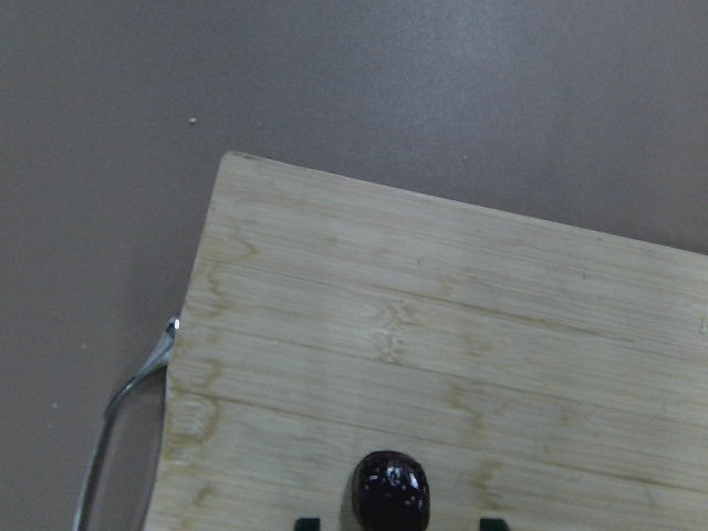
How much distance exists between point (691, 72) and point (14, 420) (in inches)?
12.22

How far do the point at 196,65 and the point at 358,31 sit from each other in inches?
2.74

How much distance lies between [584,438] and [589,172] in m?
0.108

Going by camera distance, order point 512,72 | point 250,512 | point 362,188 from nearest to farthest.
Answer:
1. point 250,512
2. point 362,188
3. point 512,72

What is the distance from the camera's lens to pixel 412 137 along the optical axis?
0.212m

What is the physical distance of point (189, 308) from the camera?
0.176m

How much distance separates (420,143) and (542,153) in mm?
52

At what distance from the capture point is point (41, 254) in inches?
7.49

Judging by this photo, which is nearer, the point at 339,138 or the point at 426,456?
the point at 426,456

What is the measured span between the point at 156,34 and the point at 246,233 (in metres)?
0.098

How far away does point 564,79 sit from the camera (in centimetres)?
22.3

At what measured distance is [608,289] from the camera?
0.190m

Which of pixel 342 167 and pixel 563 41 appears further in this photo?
pixel 563 41

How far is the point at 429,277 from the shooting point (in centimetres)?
18.5

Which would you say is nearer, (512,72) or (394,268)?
(394,268)

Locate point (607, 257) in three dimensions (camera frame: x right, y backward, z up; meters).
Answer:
(0.095, -0.192, 0.003)

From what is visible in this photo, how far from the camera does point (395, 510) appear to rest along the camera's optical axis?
156 mm

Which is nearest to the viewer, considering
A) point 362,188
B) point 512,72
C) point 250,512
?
point 250,512

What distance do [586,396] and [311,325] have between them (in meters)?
0.101

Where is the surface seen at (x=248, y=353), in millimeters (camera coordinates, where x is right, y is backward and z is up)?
(-37, -175, -31)

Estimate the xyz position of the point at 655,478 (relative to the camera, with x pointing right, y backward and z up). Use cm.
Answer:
(10.5, -17.9, -7.5)

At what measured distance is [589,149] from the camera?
0.715ft

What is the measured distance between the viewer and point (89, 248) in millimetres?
192
